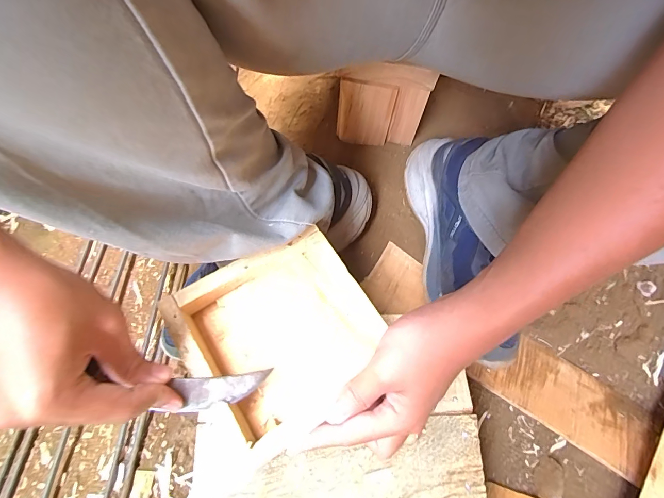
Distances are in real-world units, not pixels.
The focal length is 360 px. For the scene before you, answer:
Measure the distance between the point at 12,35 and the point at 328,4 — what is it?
180 millimetres

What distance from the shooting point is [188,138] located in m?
0.18

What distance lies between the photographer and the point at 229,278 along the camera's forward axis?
0.30 meters

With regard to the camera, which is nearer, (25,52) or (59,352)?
(25,52)

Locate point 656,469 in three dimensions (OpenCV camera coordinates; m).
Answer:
(0.331, 0.224, 0.362)

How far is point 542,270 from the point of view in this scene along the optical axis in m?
0.21

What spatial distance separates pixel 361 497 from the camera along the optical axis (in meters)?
0.28

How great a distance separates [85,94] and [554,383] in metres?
0.52

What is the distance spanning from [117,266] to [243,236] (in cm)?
35.3

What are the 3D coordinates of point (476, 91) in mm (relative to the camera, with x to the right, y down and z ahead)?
(237, -258, 582)

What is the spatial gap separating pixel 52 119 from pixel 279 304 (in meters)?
0.23

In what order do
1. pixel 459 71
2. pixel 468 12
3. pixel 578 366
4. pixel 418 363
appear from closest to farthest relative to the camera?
1. pixel 418 363
2. pixel 468 12
3. pixel 459 71
4. pixel 578 366

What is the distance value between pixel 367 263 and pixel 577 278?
10.36 inches

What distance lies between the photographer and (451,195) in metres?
0.41

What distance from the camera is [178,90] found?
157 millimetres

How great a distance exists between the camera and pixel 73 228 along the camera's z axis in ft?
0.61

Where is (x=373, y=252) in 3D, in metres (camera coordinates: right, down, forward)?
(0.053, 0.004, 0.454)

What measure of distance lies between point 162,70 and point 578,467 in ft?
1.79

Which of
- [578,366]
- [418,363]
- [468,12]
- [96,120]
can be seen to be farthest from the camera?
[578,366]

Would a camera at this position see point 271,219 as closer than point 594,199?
No

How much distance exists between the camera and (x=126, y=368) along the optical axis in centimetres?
23.4

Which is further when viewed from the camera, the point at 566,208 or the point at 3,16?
the point at 566,208

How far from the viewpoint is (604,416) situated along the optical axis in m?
0.42
